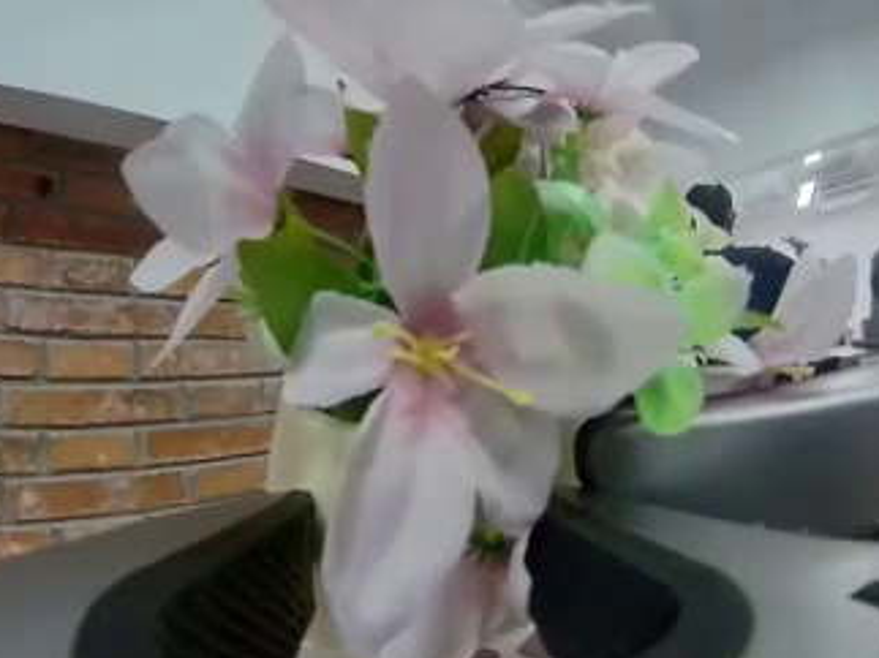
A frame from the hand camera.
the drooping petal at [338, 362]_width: 0.8 inches
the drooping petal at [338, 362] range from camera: 3.4 inches
